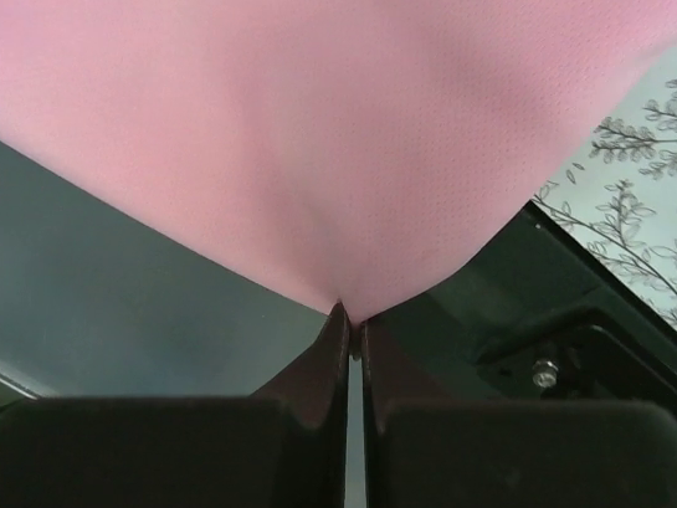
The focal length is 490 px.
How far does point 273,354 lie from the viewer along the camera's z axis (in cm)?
30.3

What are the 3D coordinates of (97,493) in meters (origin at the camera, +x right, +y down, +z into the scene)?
(-0.015, 0.015, 0.031)

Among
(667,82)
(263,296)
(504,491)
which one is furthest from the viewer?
(263,296)

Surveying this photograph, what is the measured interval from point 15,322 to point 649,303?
44.6 cm

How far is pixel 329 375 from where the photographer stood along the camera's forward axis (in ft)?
0.294

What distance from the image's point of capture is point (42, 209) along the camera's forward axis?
0.277m

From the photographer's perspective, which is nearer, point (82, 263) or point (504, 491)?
point (504, 491)

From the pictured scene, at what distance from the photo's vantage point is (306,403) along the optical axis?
0.250 ft

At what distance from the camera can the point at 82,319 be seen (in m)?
0.362

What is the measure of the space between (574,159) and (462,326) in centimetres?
9.7

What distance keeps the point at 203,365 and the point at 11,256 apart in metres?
0.144

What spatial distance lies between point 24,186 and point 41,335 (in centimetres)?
19.2

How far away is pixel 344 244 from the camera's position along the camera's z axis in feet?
0.493

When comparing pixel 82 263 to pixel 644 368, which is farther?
pixel 82 263

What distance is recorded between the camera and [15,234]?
30.6cm

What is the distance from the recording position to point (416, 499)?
1.22 inches

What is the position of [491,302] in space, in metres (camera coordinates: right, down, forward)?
(0.066, 0.021, 0.207)

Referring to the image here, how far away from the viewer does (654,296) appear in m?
0.177

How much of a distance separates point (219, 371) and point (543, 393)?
21.6 cm

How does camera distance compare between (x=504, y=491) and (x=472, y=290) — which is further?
(x=472, y=290)

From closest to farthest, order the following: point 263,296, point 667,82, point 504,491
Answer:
point 504,491 → point 667,82 → point 263,296

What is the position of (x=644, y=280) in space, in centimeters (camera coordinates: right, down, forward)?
(11.3, 1.0, 17.4)

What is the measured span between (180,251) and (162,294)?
5.1cm
